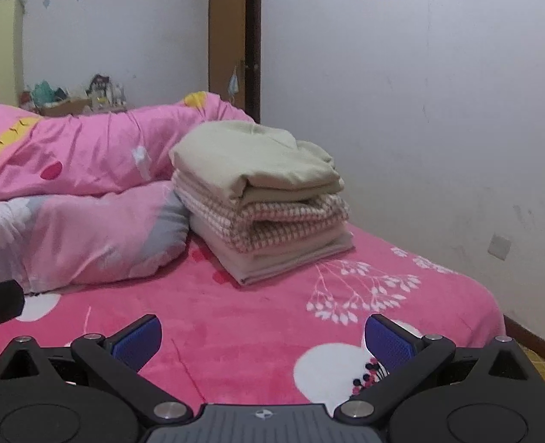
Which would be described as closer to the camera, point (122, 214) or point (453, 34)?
point (122, 214)

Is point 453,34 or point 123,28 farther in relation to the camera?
point 123,28

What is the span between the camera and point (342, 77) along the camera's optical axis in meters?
1.395

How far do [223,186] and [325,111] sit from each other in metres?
1.247

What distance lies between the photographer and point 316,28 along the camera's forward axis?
143.9cm

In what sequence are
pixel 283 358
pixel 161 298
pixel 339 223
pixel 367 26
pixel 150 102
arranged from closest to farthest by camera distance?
1. pixel 283 358
2. pixel 161 298
3. pixel 339 223
4. pixel 367 26
5. pixel 150 102

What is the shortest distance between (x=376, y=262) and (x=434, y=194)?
2.319ft

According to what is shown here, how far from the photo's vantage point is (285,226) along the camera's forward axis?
535 mm

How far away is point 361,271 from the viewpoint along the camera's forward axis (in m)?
0.568

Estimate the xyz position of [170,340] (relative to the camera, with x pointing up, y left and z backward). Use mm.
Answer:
(-162, 140, -408)

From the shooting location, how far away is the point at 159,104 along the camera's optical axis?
2.314 m

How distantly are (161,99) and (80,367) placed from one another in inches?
101.62

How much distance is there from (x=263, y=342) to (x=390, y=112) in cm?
113.4

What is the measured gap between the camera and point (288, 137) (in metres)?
0.653

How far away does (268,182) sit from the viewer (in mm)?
491

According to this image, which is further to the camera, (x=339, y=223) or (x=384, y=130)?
(x=384, y=130)

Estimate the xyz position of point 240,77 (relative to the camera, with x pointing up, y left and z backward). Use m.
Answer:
(0.958, 0.202, -1.993)

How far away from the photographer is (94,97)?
1.948 meters

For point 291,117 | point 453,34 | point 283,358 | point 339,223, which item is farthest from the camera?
point 291,117

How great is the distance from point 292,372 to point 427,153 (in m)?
1.049

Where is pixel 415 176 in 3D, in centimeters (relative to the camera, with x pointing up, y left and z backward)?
(18.5, -56.9, -120.0)

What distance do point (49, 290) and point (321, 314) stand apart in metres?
0.462

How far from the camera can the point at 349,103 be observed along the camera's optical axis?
140.9 cm
